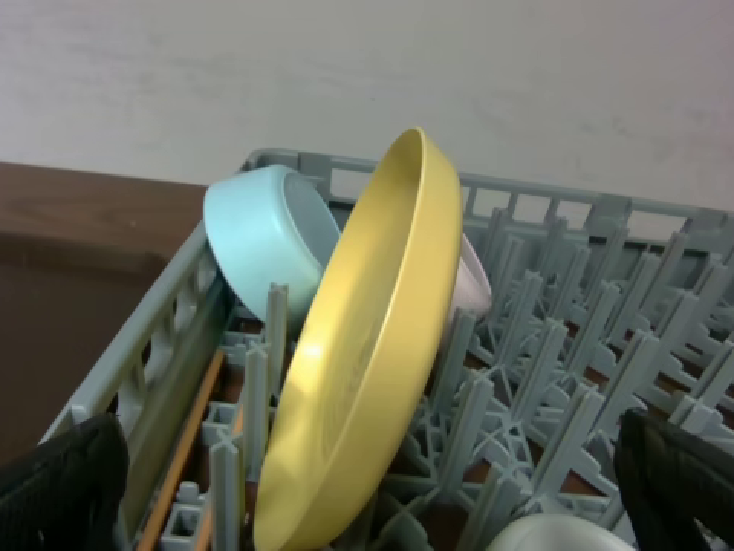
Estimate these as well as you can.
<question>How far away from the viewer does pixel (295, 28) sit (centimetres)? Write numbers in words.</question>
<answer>Fifty-one centimetres</answer>
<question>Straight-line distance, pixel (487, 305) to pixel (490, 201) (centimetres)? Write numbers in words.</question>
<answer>Nineteen centimetres</answer>
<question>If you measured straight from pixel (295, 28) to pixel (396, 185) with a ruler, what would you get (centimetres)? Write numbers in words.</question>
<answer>Thirty-four centimetres</answer>
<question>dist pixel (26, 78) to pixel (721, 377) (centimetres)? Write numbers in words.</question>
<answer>Sixty-nine centimetres</answer>
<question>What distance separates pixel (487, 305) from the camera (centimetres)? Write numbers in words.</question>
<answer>Thirty-four centimetres</answer>
